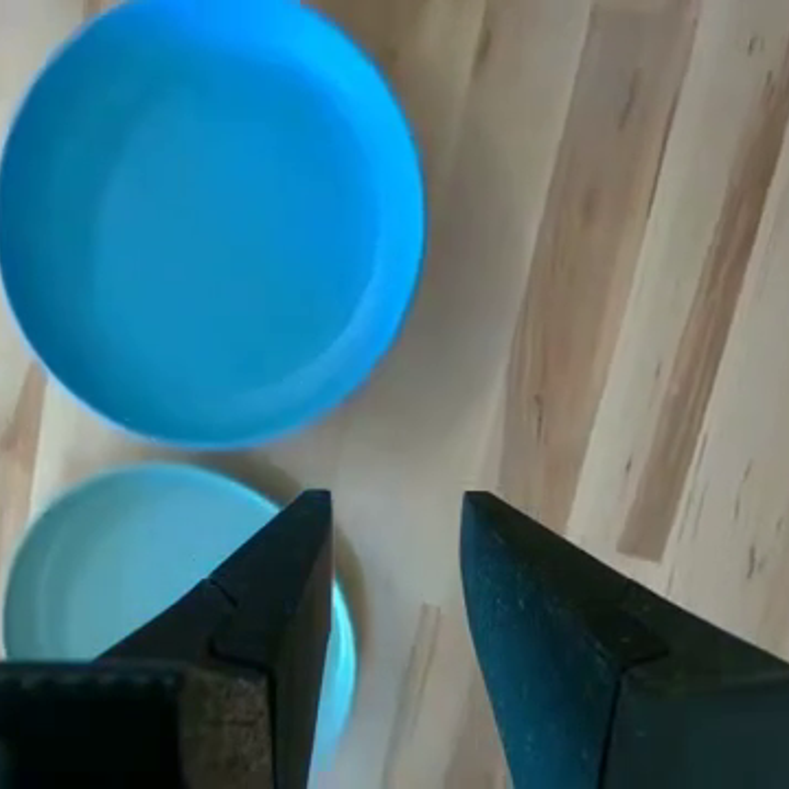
> Relative to my fingertips, how far to the side is the blue plate at 209,220, in inches? Return JSON. Positive means left.
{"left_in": 2.9}
> Looking at the wrist feed, should the fingers be moved up or down to point at the blue plate at 209,220? Return JSON.
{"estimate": "up"}
> Current distance from fingertips to the mint green plate at 141,579, in inches? Return JSON.
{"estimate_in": 11.5}
> Would the blue plate at 209,220 remain out ahead of the end effector after it moves 4.4 in forward? Return JSON.
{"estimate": true}
